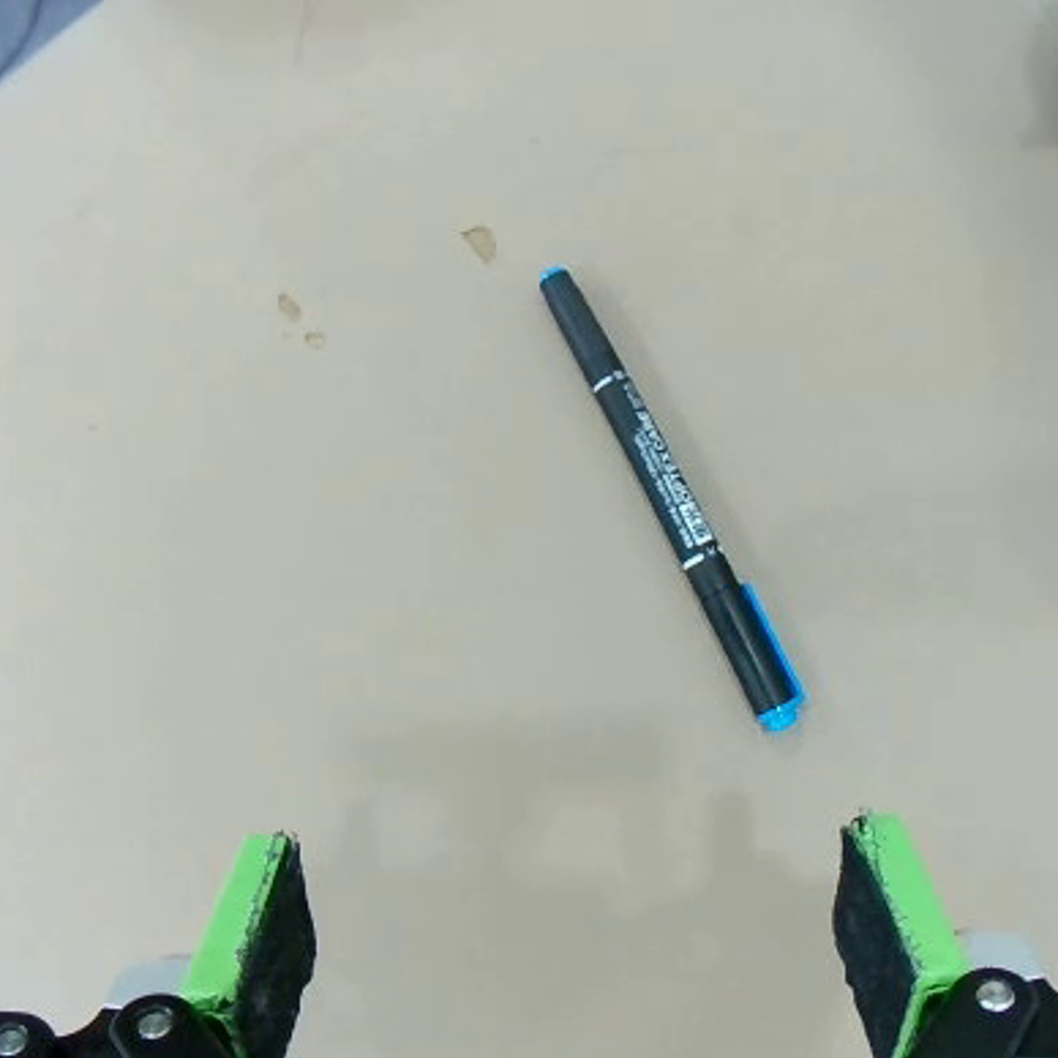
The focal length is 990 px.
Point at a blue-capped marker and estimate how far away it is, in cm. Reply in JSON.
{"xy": [767, 677], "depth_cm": 23.4}
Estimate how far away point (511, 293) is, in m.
0.26
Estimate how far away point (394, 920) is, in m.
0.25
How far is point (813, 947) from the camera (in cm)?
23.2
